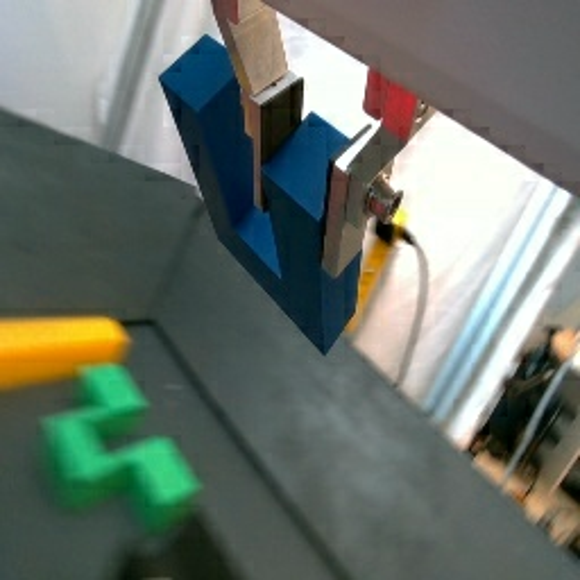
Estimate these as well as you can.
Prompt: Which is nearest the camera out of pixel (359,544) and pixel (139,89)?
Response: pixel (359,544)

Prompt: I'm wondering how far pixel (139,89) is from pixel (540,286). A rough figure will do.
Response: Around 978 millimeters.

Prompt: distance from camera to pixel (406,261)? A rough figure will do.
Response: The depth is 600 millimeters.

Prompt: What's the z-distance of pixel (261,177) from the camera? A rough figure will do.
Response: 140 millimeters, roughly.

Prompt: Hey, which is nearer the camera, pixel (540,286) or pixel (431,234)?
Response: Pixel (540,286) is the nearer one.

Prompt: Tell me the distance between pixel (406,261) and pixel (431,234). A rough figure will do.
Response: I get 52 millimeters.

